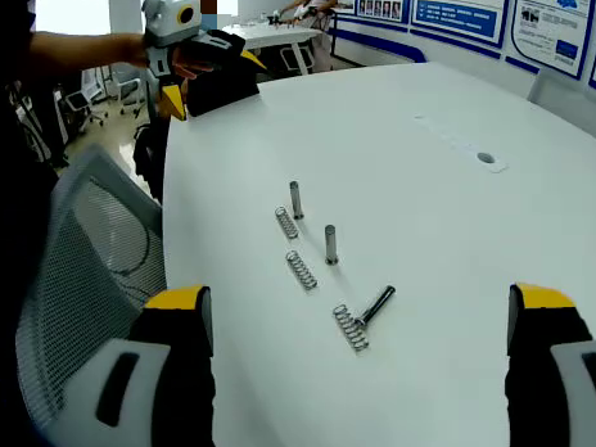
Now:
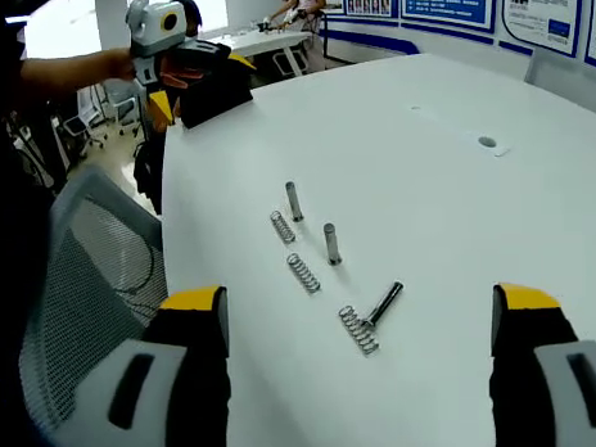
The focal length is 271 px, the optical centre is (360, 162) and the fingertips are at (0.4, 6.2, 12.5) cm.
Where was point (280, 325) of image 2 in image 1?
[276, 319]
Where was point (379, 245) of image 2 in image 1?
[375, 249]
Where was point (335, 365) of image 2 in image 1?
[328, 362]
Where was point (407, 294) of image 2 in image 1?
[398, 297]
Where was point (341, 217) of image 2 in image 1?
[340, 218]
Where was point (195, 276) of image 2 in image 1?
[193, 268]
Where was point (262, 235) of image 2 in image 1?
[262, 231]
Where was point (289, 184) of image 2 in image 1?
[293, 183]
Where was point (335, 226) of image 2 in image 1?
[335, 228]
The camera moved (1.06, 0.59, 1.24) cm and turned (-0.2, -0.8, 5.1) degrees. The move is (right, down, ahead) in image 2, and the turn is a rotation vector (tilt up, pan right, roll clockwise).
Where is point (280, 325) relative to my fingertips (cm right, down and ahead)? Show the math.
Same point in image 1: (276, 319)
Lens distortion: too large to triangulate
Depth by eye ≈ 22.8 cm
Right of the camera ≈ -8.0 cm
Down from the camera ≈ 16.4 cm
From the fingertips = (right, down, depth) - fingertips = (-8.0, 16.4, 22.8) - (0.4, 6.2, 12.5) = (-8.4, 10.2, 10.3) cm
Between the fingers? no
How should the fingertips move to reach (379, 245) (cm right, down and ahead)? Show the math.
Same point in image 1: (375, 249)
Lens distortion: small
Corrected for the turn = (375, 249) rotated by (0.2, 0.8, -5.1) degrees = (386, 246)
Parallax in x = 386 - 379 = 7 px, too small to triangulate
Depth by eye ≈ 31.6 cm
Right of the camera ≈ 2.3 cm
Down from the camera ≈ 10.1 cm
From the fingertips = (right, down, depth) - fingertips = (2.3, 10.1, 31.6) - (0.4, 6.2, 12.5) = (1.9, 3.9, 19.1) cm
Between the fingers? no
